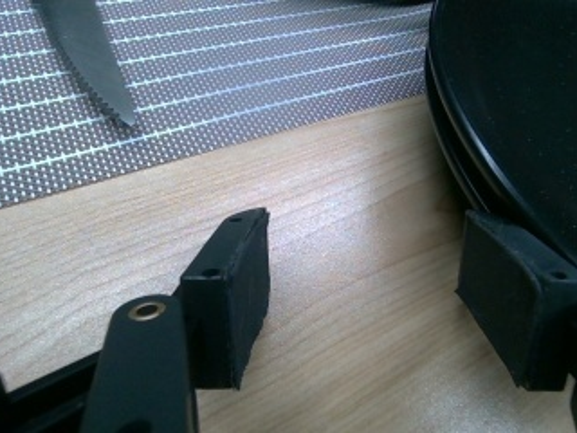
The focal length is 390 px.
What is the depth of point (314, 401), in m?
0.096
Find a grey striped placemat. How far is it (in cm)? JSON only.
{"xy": [244, 69], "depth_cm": 15.2}
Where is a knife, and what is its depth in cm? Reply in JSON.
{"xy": [76, 49], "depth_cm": 13.5}
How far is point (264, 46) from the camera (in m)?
0.162
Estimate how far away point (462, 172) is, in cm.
10.7
